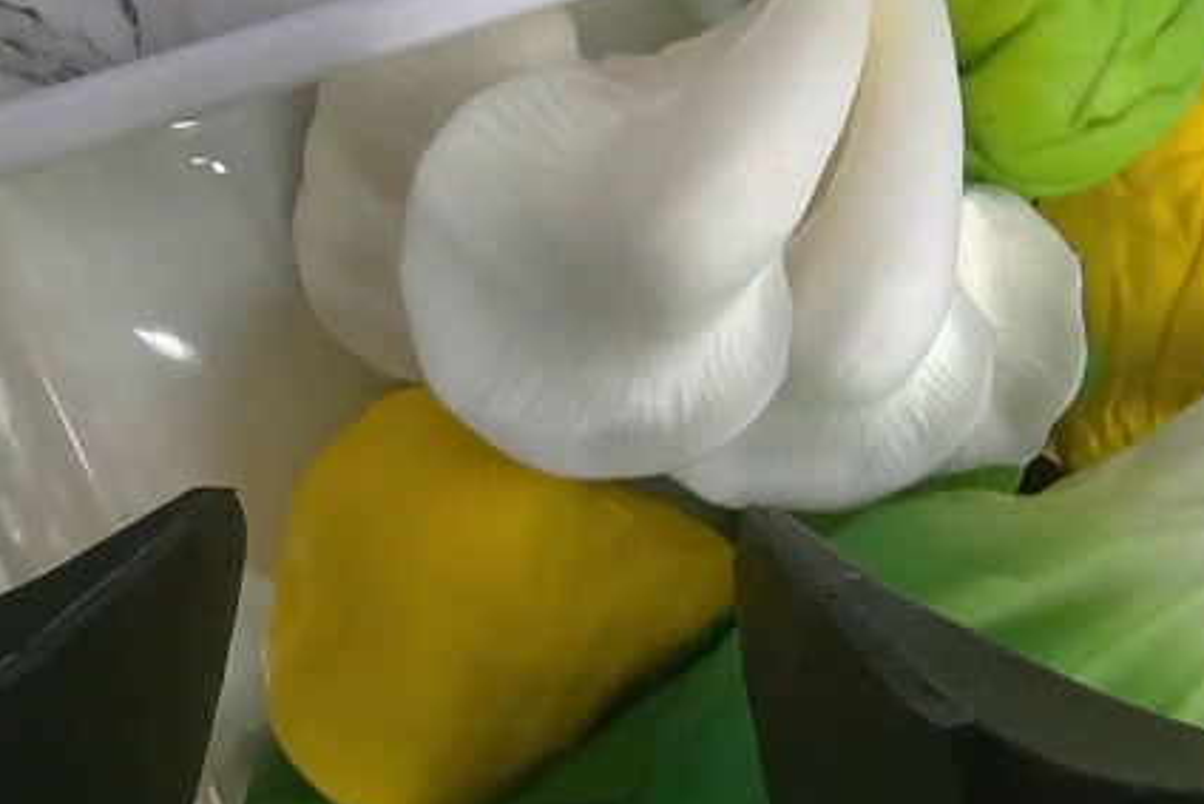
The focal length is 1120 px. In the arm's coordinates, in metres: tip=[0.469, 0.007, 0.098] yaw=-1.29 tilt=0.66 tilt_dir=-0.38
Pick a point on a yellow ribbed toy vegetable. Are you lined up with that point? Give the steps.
Yellow ribbed toy vegetable: pixel (472, 603)
Spot straight below the gripper: (384, 425)
Offset right in the image ~ 0.005 m
Offset up in the image ~ -0.022 m
Image right, in the arm's axes = (cos(yaw), sin(yaw)) = (cos(-1.29), sin(-1.29)) = (0.277, -0.961)
Image up, in the arm's axes = (-sin(yaw), cos(yaw)) = (0.961, 0.277)
Move = offset right * image right + offset up * image up = 0.005 * (0.277, -0.961) + (-0.022) * (0.961, 0.277) = (-0.020, -0.011) m
Target = tip + move = (0.469, 0.007) + (-0.020, -0.011) = (0.449, -0.004) m
Length of the move = sqrt((-0.020)**2 + (-0.011)**2) = 0.023 m
Lined up (within 0.02 m)? 0.023 >= 0.02, so no
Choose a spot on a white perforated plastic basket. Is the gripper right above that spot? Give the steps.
White perforated plastic basket: pixel (18, 328)
Spot straight below the gripper: (384, 425)
Offset right in the image ~ -0.053 m
Offset up in the image ~ 0.013 m
Image right, in the arm's axes = (cos(yaw), sin(yaw)) = (cos(-1.29), sin(-1.29)) = (0.277, -0.961)
Image up, in the arm's axes = (-sin(yaw), cos(yaw)) = (0.961, 0.277)
Move = offset right * image right + offset up * image up = -0.053 * (0.277, -0.961) + 0.013 * (0.961, 0.277) = (-0.002, 0.055) m
Target = tip + move = (0.469, 0.007) + (-0.002, 0.055) = (0.467, 0.062) m
Length of the move = sqrt((-0.002)**2 + 0.055**2) = 0.055 m
Lined up (within 0.02 m)? 0.055 >= 0.02, so no
